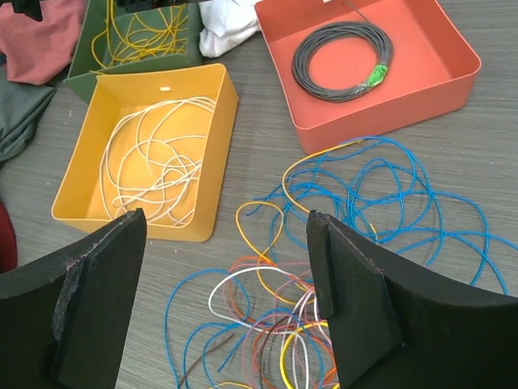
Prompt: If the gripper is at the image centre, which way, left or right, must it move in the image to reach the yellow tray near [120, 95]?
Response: left

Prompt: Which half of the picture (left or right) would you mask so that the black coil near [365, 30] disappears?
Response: right

